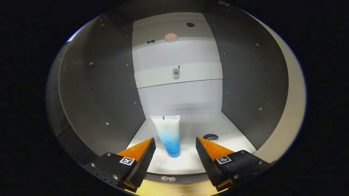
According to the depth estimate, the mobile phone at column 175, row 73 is 322 mm from the camera.
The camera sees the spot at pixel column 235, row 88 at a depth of 231 mm.
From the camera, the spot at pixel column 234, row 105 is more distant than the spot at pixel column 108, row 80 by 66 mm.
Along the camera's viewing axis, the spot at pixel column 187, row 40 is 269 mm out.
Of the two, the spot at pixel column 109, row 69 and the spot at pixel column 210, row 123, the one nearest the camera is the spot at pixel column 109, row 69.
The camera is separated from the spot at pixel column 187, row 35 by 259 mm.
